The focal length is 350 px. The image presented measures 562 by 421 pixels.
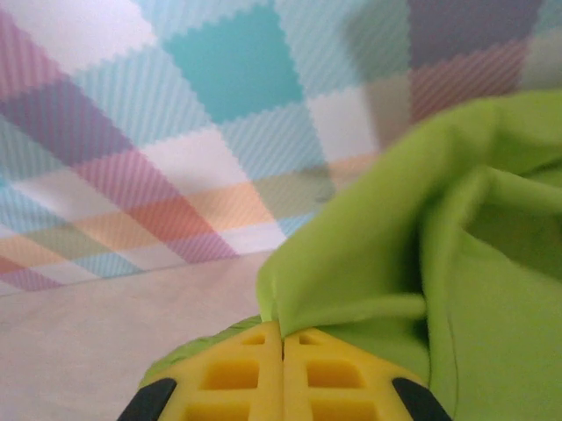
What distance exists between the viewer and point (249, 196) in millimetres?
416

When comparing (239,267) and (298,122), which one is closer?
(298,122)

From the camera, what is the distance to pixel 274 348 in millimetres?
75

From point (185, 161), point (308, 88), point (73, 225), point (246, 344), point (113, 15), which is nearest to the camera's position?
point (246, 344)

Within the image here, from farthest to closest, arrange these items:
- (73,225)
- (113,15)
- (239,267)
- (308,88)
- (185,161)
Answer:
(239,267), (73,225), (185,161), (308,88), (113,15)

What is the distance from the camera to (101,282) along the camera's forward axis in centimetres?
60.4

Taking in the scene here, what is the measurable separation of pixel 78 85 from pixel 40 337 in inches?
19.76

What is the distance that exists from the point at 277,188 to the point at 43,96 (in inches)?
9.41

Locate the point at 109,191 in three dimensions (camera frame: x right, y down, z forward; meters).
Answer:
(-0.196, -0.023, 0.402)

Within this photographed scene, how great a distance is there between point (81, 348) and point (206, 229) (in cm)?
29.9

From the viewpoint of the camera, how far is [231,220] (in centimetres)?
45.8

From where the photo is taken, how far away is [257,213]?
17.53 inches

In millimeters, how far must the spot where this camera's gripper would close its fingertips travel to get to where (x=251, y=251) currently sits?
440

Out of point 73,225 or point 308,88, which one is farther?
point 73,225

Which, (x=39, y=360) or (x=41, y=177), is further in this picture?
(x=39, y=360)

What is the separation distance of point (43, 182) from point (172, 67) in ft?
0.751

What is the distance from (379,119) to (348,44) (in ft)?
0.281

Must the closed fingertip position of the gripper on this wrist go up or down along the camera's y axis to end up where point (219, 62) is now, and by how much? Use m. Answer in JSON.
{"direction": "up", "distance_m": 0.152}

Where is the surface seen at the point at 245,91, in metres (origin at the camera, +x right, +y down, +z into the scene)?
(-0.027, -0.102, 0.292)

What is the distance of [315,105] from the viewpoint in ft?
1.004

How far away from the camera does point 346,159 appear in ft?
1.195

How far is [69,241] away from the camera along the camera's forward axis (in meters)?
0.498

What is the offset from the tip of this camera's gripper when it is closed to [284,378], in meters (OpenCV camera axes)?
(0.000, -0.004, -0.029)

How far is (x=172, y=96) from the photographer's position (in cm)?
29.4

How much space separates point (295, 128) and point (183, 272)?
13.26 inches

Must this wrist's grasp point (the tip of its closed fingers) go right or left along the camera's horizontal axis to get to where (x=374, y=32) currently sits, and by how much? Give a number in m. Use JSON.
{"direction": "right", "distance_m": 0.070}

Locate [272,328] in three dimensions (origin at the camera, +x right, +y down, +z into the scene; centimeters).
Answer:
(-0.1, 2.9, 8.5)
